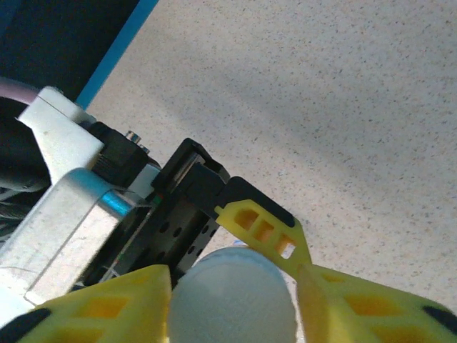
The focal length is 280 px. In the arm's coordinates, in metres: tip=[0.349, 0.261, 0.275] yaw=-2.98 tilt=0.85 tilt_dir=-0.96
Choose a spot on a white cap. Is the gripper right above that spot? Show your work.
White cap: pixel (232, 298)
Where the gripper would land: (233, 278)
Gap right in the picture ≈ 0.003 m
Gap up in the picture ≈ -0.005 m
Picture right, in the arm's axes = (cos(yaw), sin(yaw)) = (cos(-2.98), sin(-2.98)) = (-0.987, -0.161)
Picture up, in the arm's axes = (-sin(yaw), cos(yaw)) = (0.161, -0.987)
Move = gap right × picture right + gap up × picture up = 0.003 × (-0.987, -0.161) + (-0.005) × (0.161, -0.987) = (-0.004, 0.004) m
Target = tip + move = (0.349, 0.261) + (-0.004, 0.004) = (0.345, 0.265) m
Length of the move = √((-0.004)² + 0.004²) = 0.006 m
Lined up (within 0.02 m)? 0.006 < 0.02, so yes
